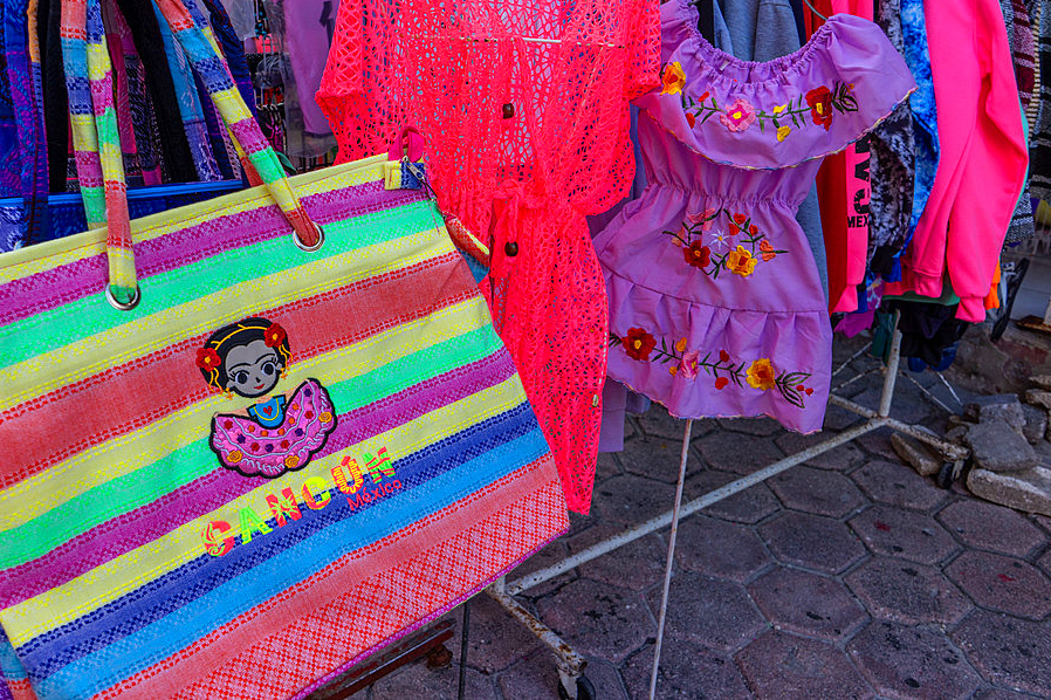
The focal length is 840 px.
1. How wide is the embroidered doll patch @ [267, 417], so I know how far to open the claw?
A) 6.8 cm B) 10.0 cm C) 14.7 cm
B
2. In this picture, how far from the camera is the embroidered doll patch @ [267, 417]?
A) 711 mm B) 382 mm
A
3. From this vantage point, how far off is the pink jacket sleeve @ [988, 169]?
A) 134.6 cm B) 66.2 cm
A
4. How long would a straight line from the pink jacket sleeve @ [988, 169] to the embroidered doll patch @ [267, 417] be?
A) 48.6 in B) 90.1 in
A
